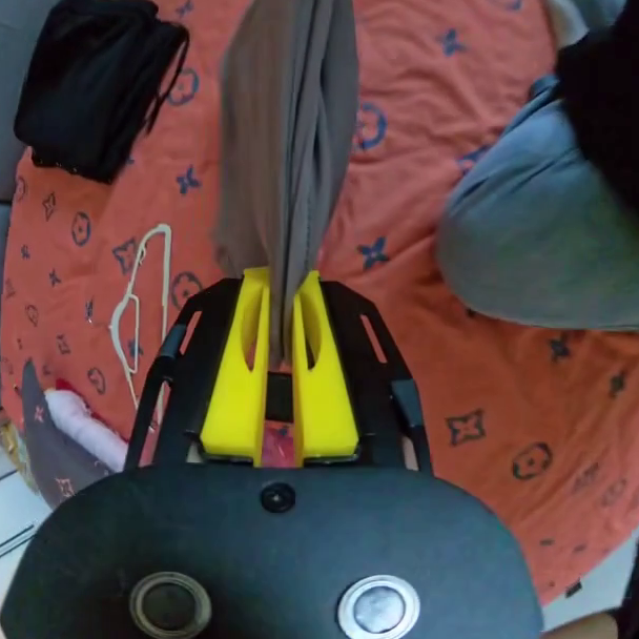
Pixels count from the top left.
Query: How far apart, point to point, are the surface at (100, 269) and the surface at (123, 73)? In metres, please. No need to be exact. Return JSON.
Result: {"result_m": 0.40}
Query: The surface at (123, 73) or the surface at (52, 264), farther from camera? Return JSON.
Result: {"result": "surface at (52, 264)"}
Query: How much distance lies between the surface at (502, 458) and the surface at (77, 160), point to point? In metres, please. No need to be exact. Return JSON.
Result: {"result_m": 0.93}
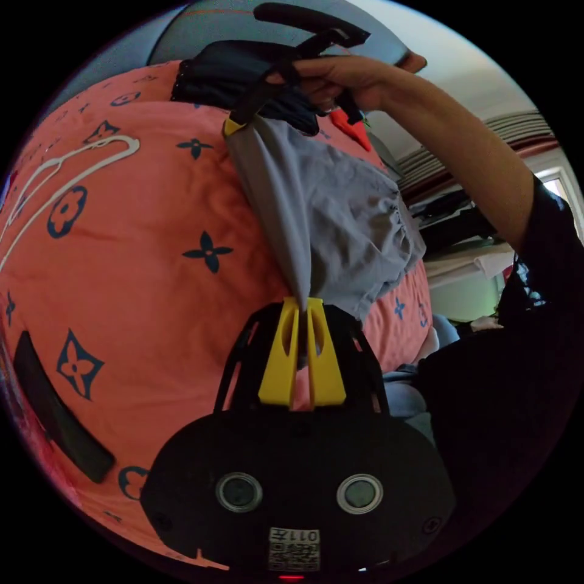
Query: How far apart, point to point, are the surface at (256, 263) and the surface at (417, 169)? In metres, please. No need to be exact. Return JSON.
Result: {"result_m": 1.83}
Query: The surface at (209, 390) or the surface at (417, 169), farther from camera? Return JSON.
Result: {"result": "surface at (417, 169)"}
Query: How much distance lies between the surface at (426, 342) and the surface at (161, 192), point to point? In metres, please. No need to be exact. Return JSON.
Result: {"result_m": 0.70}
